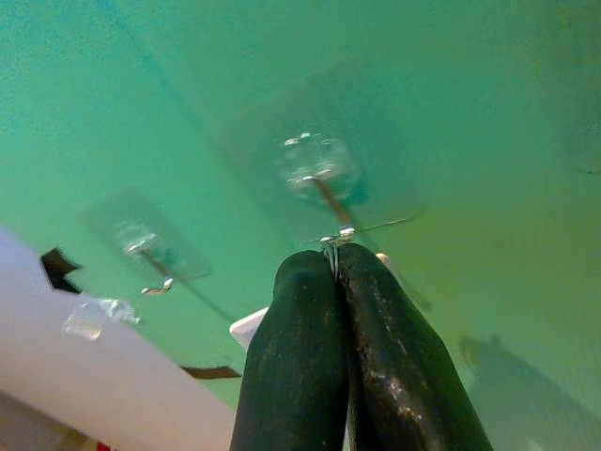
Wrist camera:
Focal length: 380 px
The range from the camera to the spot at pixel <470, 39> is 7.5 cm.
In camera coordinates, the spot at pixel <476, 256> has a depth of 11.4 cm.
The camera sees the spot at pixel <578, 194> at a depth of 9.1 cm.
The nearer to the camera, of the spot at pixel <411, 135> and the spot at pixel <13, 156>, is the spot at pixel <411, 135>.
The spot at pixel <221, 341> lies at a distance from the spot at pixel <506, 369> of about 14.5 cm.
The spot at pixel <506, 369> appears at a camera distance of 14.8 cm.
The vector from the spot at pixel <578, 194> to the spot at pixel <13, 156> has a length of 19.4 cm.
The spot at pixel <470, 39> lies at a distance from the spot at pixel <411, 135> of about 2.5 cm.
